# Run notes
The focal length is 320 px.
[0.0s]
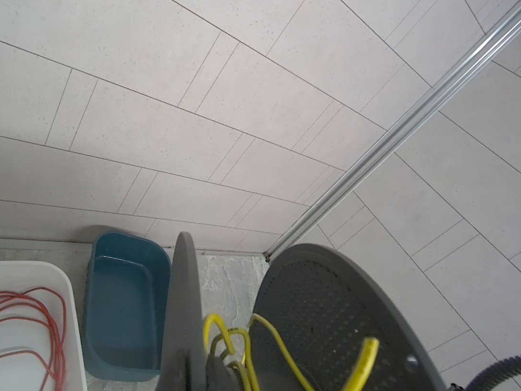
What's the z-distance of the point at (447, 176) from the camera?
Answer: About 32.4 in
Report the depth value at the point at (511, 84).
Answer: About 30.7 in
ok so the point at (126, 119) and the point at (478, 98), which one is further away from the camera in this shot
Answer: The point at (478, 98)
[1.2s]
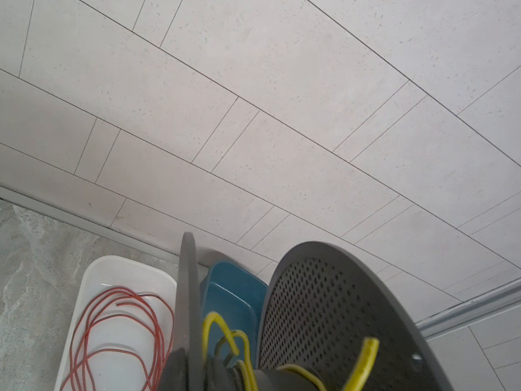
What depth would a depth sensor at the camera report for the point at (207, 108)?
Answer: About 17.6 in
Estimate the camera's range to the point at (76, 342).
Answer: About 16.2 in
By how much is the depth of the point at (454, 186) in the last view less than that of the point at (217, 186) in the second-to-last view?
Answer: 4.1 in
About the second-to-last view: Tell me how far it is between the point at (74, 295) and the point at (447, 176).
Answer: About 31.9 in
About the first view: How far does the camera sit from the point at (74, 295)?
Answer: About 20.6 in
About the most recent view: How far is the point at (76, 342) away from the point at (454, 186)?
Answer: About 24.9 in
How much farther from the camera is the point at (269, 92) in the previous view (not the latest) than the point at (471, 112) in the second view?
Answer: 3.2 in
